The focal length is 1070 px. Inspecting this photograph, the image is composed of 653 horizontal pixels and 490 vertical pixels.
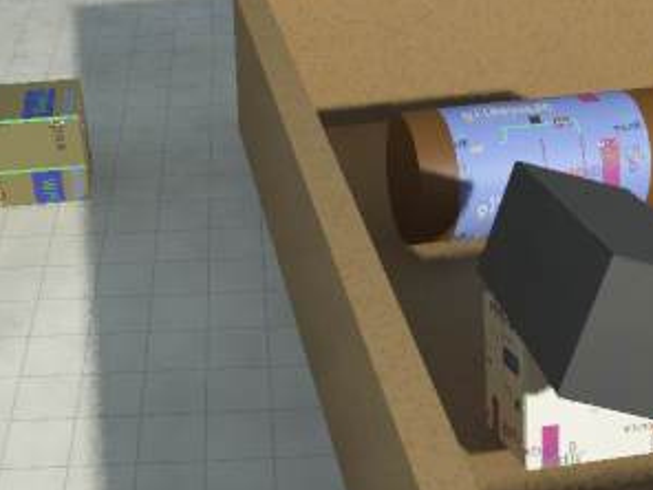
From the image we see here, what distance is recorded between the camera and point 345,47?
0.504 metres

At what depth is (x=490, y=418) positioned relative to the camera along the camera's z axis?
0.355 m

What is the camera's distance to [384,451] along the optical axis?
0.901 ft

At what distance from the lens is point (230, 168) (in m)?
0.500

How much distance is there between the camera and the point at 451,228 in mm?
423

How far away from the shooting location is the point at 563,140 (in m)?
0.421

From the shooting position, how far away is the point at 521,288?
1.018 feet

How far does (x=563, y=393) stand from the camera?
0.882 feet

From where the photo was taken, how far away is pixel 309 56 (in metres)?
0.502
